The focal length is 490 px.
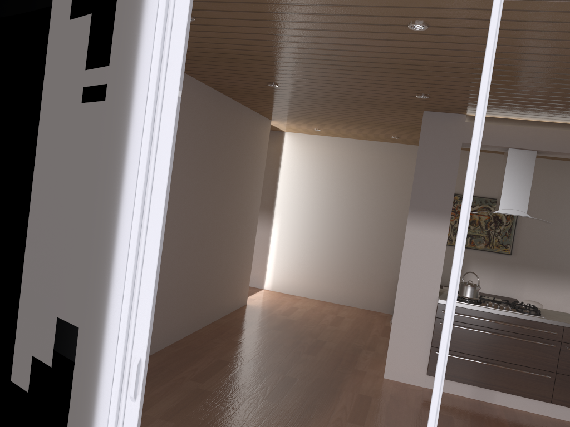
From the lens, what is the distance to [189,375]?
14.4 feet

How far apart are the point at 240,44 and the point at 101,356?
2.30 m

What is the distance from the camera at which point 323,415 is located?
3962 millimetres

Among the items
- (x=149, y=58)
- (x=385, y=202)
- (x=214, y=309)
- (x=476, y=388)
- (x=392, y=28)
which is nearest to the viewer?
(x=149, y=58)

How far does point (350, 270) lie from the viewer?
26.3 ft

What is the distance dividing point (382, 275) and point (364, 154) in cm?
196

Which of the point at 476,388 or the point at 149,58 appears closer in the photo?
the point at 149,58

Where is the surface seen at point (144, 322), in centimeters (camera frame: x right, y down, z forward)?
(-53, 41, 185)

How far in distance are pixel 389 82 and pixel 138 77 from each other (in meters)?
2.52

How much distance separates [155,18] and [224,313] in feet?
16.7

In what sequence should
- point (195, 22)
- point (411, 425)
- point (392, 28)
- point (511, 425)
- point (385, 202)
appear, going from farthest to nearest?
point (385, 202) > point (511, 425) > point (411, 425) > point (195, 22) > point (392, 28)

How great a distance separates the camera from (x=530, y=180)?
465cm

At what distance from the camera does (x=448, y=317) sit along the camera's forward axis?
1545 mm

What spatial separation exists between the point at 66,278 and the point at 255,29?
73.9 inches

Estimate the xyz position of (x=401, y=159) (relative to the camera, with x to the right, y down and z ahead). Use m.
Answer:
(1.84, -0.85, 7.77)

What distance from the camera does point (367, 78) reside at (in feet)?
12.6

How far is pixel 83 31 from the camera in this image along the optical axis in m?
1.88

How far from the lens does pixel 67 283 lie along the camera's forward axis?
1.91 metres

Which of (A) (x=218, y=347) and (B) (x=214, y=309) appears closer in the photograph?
(A) (x=218, y=347)

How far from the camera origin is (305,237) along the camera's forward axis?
8.22 meters

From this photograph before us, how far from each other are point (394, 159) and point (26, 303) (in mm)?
6572

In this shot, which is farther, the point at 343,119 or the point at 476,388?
the point at 343,119

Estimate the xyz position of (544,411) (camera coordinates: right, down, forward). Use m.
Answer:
(2.40, 1.84, 4.57)
